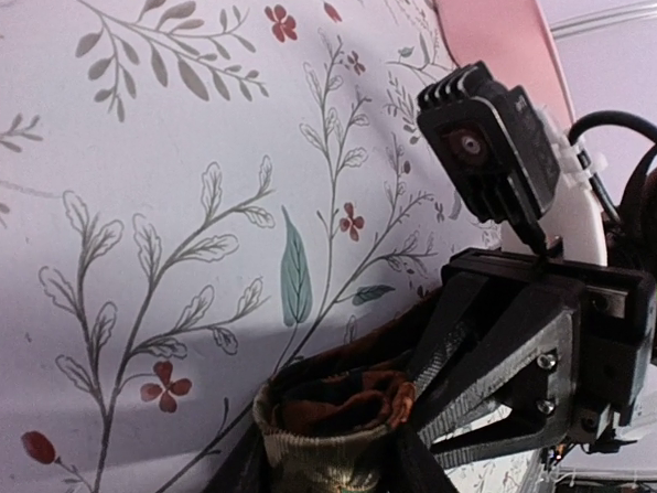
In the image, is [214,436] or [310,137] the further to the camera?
[310,137]

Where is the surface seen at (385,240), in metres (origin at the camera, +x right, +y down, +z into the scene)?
(0.024, -0.002, 0.155)

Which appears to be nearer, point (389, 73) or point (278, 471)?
point (278, 471)

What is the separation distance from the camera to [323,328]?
4.75 inches

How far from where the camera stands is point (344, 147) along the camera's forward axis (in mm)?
141

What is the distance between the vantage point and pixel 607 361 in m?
0.109

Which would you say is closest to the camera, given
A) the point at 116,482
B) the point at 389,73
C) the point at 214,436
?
the point at 116,482

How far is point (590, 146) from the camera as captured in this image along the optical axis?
653 millimetres

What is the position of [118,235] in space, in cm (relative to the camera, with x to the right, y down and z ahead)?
(-4.6, -0.2, 7.4)

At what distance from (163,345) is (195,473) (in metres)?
0.034

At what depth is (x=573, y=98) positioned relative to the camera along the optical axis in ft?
2.178

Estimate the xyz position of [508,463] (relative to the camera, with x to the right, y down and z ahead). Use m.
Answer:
(0.175, 0.210, 0.294)

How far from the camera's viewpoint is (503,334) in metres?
0.111

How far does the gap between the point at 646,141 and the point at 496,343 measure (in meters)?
0.797

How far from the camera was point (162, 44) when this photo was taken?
0.084 meters

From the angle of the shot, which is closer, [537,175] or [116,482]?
[116,482]

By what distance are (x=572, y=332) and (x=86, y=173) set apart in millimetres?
150

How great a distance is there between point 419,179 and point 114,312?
0.157 meters

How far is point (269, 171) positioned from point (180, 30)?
0.050m

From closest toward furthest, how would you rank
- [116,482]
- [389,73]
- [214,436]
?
[116,482] → [214,436] → [389,73]

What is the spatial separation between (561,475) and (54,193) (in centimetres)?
102.5

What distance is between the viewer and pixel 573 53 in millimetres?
645

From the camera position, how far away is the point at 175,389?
0.079 m
